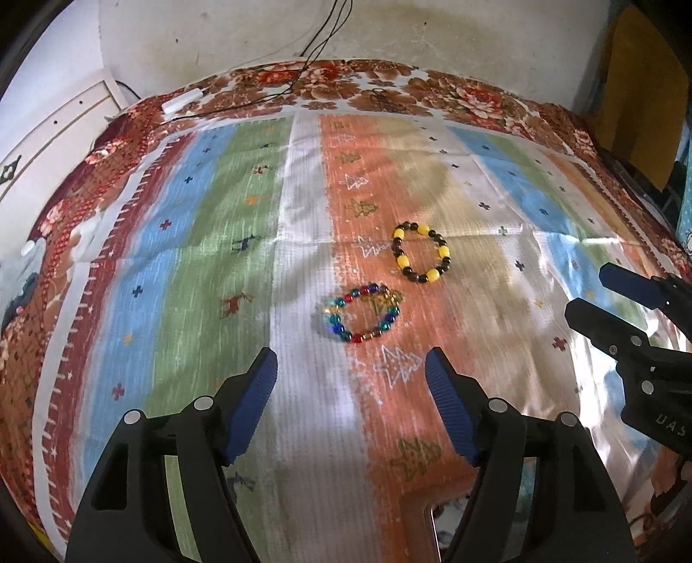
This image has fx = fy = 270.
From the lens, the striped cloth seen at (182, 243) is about 0.276 meters away.
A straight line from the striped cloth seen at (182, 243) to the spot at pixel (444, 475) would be 0.363 meters long.
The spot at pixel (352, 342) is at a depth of 0.224 meters.
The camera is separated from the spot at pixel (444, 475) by 0.161 meters.
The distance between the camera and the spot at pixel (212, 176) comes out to 0.361 meters.
